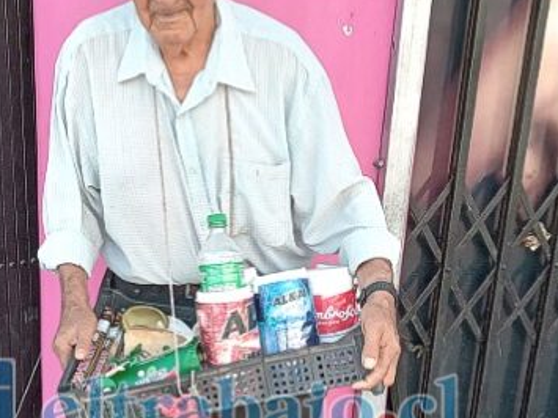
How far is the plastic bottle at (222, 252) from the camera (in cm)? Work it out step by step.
Opposite edges: (218, 211), (223, 291)
True size ≈ 14.7 cm
Apparent size = √((223 - 218)² + (291 - 211)²) = 80 px
Focal length ≈ 810 px
Distance from the camera = focal length · true size / apparent size = 810 · 14.7 / 80 = 148.8 cm
